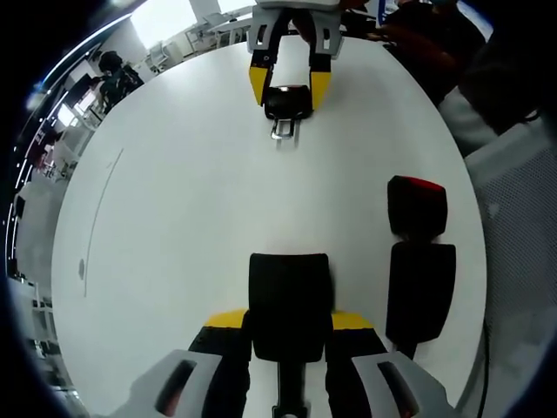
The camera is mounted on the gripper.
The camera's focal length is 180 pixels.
- Quick one: depth of the spot at x=358, y=217?
A) 23.9 centimeters
B) 14.4 centimeters
- B)
- distance the spot at x=382, y=320 and the spot at x=283, y=159
A) 11.8 centimeters
B) 16.6 centimeters
- B)
- nearer the camera? the spot at x=141, y=300 or the spot at x=382, y=320
A) the spot at x=382, y=320
B) the spot at x=141, y=300
- A)
- Compute the depth of the spot at x=283, y=159 in camera coordinates.
A) 35.3 centimeters
B) 16.9 centimeters
- B)
- What's the camera depth reading for the spot at x=224, y=146?
A) 4.7 centimeters
B) 9.3 centimeters
C) 18.6 centimeters
- C)
- Give the depth of the spot at x=220, y=153 relative to the camera.
A) 18.3 centimeters
B) 30.5 centimeters
- A)
